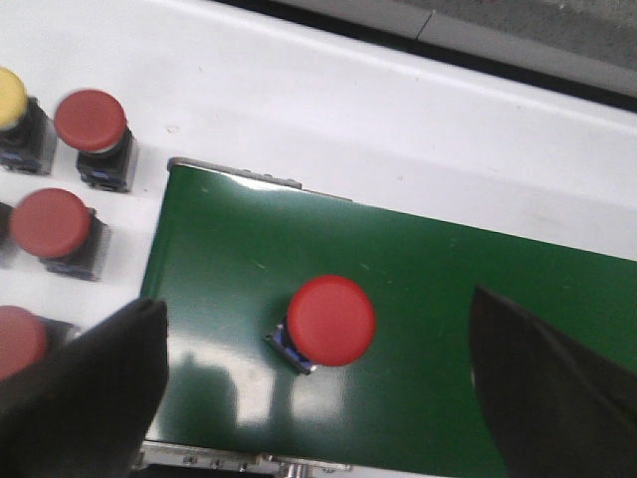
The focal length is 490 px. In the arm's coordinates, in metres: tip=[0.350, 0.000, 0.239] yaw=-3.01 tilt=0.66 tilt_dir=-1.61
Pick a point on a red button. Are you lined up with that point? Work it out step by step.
Red button: pixel (330, 313)
Spot straight below the gripper: (267, 361)
Gap right in the picture ~ 0.021 m
Gap up in the picture ~ 0.019 m
Picture right, in the arm's axes = (cos(yaw), sin(yaw)) = (cos(-3.01), sin(-3.01)) = (-0.991, -0.131)
Picture up, in the arm's axes = (-sin(yaw), cos(yaw)) = (0.131, -0.991)
Move = gap right * picture right + gap up * picture up = 0.021 * (-0.991, -0.131) + 0.019 * (0.131, -0.991) = (-0.018, -0.022) m
Target = tip + move = (0.350, 0.000) + (-0.018, -0.022) = (0.332, -0.022) m
Length of the move = sqrt((-0.018)**2 + (-0.022)**2) = 0.028 m
Lined up (within 0.02 m)? 0.028 >= 0.02, so no
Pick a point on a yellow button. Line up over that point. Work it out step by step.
Yellow button: pixel (12, 87)
Spot straight below the gripper: (267, 361)
Gap right in the picture ~ -0.152 m
Gap up in the picture ~ 0.143 m
Picture right, in the arm's axes = (cos(yaw), sin(yaw)) = (cos(-3.01), sin(-3.01)) = (-0.991, -0.131)
Picture up, in the arm's axes = (-sin(yaw), cos(yaw)) = (0.131, -0.991)
Move = gap right * picture right + gap up * picture up = -0.152 * (-0.991, -0.131) + 0.143 * (0.131, -0.991) = (0.169, -0.122) m
Target = tip + move = (0.350, 0.000) + (0.169, -0.122) = (0.519, -0.122) m
Length of the move = sqrt(0.169**2 + (-0.122)**2) = 0.208 m
Already lined up (within 0.02 m)? 0.208 >= 0.02, so no
